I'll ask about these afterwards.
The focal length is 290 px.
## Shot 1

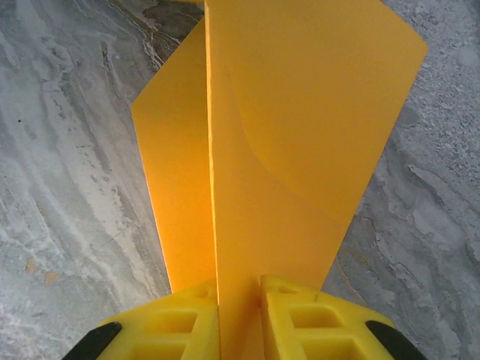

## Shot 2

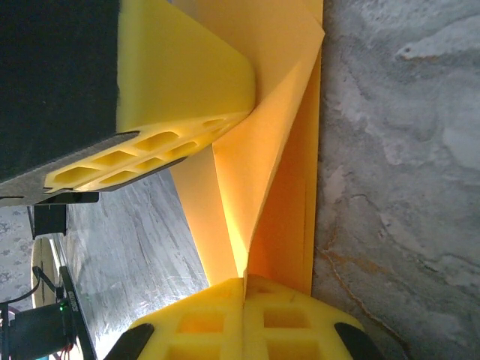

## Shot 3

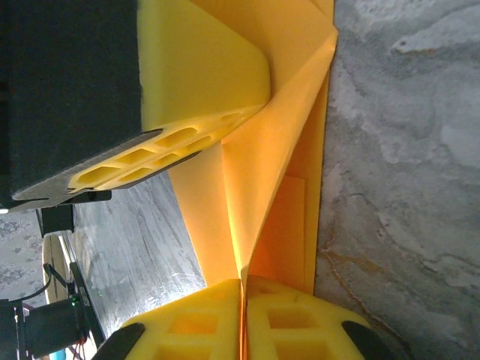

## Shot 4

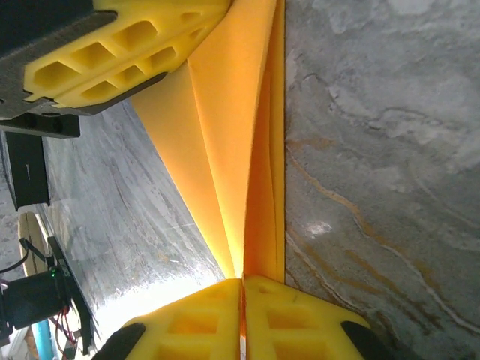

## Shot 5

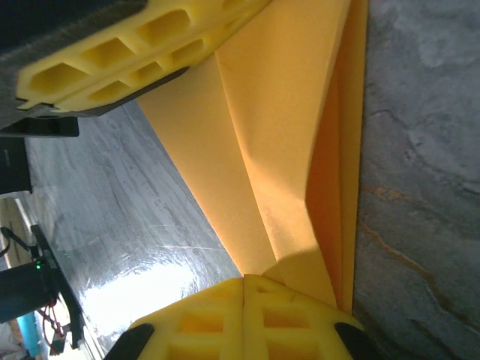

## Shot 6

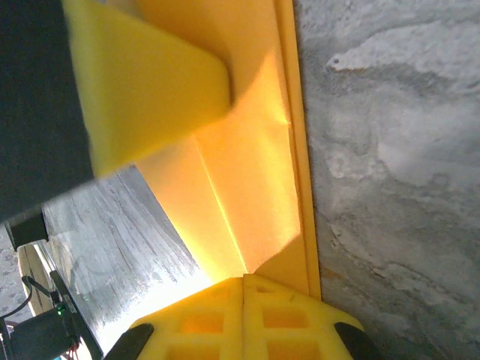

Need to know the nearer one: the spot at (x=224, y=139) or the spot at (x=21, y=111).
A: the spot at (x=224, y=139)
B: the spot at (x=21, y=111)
B

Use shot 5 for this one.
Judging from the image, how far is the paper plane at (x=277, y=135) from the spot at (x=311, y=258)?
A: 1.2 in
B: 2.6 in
A

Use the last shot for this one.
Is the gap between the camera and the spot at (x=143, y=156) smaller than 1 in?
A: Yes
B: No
B

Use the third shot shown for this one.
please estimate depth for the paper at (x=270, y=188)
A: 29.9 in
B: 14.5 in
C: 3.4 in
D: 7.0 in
C

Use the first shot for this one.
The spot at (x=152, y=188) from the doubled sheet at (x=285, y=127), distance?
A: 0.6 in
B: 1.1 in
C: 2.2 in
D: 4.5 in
C

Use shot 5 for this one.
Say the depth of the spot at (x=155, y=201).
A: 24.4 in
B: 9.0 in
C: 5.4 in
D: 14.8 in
C

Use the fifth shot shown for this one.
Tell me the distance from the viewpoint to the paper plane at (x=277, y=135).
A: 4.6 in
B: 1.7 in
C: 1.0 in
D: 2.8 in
D

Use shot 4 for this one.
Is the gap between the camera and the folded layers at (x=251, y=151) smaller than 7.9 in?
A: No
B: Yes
B

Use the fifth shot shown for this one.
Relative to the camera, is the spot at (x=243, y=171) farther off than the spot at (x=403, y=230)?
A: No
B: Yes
B

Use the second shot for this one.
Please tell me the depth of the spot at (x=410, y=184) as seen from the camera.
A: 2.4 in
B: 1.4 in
A

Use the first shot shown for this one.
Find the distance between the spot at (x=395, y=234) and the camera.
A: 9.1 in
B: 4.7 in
B

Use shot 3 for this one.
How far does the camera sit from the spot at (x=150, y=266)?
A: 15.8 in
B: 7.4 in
B

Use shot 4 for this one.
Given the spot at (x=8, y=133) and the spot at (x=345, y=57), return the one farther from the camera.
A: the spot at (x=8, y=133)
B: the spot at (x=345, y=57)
A

